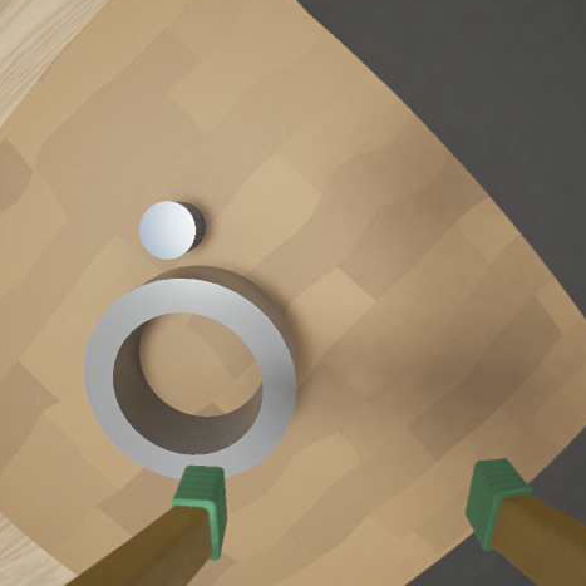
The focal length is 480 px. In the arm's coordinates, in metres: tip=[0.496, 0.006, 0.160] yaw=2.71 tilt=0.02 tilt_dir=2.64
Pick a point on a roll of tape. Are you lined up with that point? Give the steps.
Roll of tape: at (159, 422)
Where the gripper would land: (314, 337)
Offset right in the image ≈ -0.088 m
Offset up in the image ≈ -0.044 m
Image right, in the arm's axes = (cos(yaw), sin(yaw)) = (cos(2.71), sin(2.71)) = (-0.908, 0.418)
Image up, in the arm's axes = (-sin(yaw), cos(yaw)) = (-0.418, -0.908)
Move = offset right · image right + offset up · image up = -0.088 · (-0.908, 0.418) + (-0.044) · (-0.418, -0.908) = (0.098, 0.003) m
Target = tip + move = (0.496, 0.006) + (0.098, 0.003) = (0.594, 0.009) m
Distance to move = √(0.098² + 0.003²) = 0.098 m
Lined up (within 0.02 m)? 0.098 ≥ 0.02, so no
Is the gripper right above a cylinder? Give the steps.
Cylinder: at (172, 229)
Where the gripper would land: (314, 337)
Offset right in the image ≈ -0.073 m
Offset up in the image ≈ 0.065 m
Image right, in the arm's axes = (cos(yaw), sin(yaw)) = (cos(2.71), sin(2.71)) = (-0.908, 0.418)
Image up, in the arm's axes = (-sin(yaw), cos(yaw)) = (-0.418, -0.908)
Move = offset right · image right + offset up · image up = -0.073 · (-0.908, 0.418) + 0.065 · (-0.418, -0.908) = (0.039, -0.090) m
Target = tip + move = (0.496, 0.006) + (0.039, -0.090) = (0.535, -0.084) m
Distance to move = √(0.039² + (-0.090)²) = 0.098 m
Lined up (within 0.02 m)? 0.098 ≥ 0.02, so no
